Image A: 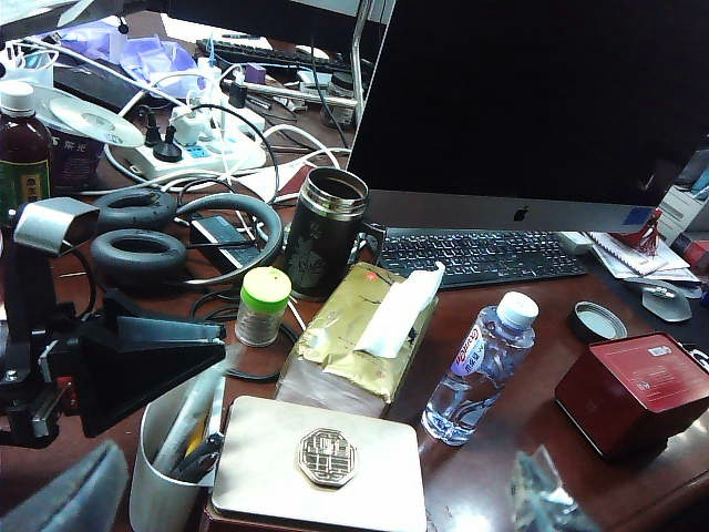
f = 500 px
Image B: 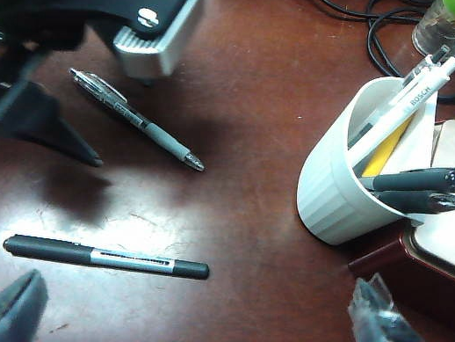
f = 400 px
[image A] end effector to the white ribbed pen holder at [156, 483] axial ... 142 mm
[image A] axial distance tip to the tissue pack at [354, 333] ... 321 mm
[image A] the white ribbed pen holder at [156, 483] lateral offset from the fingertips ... Left by 127 mm
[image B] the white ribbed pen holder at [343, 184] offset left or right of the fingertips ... Right by 70 mm
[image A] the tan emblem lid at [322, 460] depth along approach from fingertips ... 179 mm
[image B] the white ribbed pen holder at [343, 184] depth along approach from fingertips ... 121 mm
